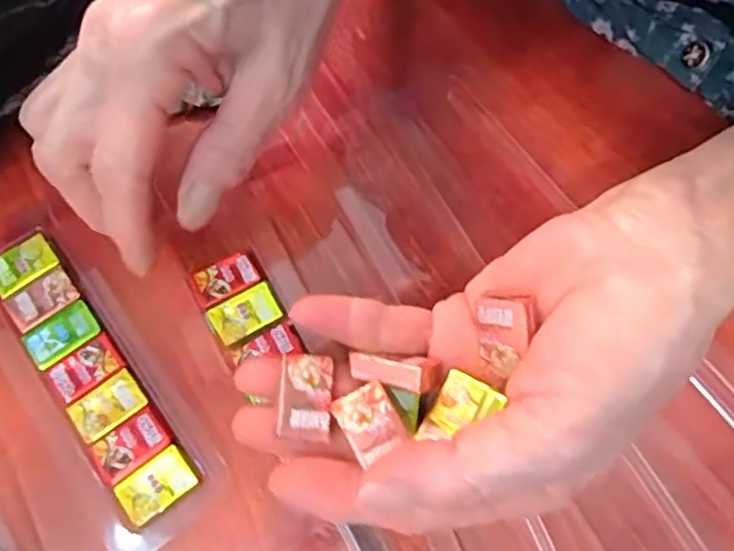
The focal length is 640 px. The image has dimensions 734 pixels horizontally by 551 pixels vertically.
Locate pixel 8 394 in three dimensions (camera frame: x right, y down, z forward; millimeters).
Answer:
(-136, 45, 241)

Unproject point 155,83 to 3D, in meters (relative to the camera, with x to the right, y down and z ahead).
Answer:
(-0.061, -0.056, 0.183)

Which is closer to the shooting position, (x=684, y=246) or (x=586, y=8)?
(x=684, y=246)

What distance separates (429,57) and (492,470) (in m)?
0.20

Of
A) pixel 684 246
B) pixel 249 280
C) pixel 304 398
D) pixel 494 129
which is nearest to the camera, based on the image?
pixel 684 246

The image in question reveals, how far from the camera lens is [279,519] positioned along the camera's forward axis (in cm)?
22.8

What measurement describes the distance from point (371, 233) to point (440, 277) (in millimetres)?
35

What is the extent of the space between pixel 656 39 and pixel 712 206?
150mm

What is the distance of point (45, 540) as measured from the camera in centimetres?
22.1

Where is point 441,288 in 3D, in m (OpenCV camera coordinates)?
(0.030, 0.005, 0.258)

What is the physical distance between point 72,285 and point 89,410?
0.05m

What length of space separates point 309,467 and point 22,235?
158mm

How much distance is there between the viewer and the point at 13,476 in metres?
0.23

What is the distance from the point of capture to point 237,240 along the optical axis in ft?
0.87

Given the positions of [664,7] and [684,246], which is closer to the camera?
[684,246]

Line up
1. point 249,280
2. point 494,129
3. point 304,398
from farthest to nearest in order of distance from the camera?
1. point 494,129
2. point 249,280
3. point 304,398

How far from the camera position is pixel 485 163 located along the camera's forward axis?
282 mm

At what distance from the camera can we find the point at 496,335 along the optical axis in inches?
7.42

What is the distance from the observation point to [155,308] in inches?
9.81

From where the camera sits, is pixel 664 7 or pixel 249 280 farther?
pixel 664 7

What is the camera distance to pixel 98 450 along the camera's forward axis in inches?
8.90

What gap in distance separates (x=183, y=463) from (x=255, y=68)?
0.451 feet

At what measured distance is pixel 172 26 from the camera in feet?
0.59
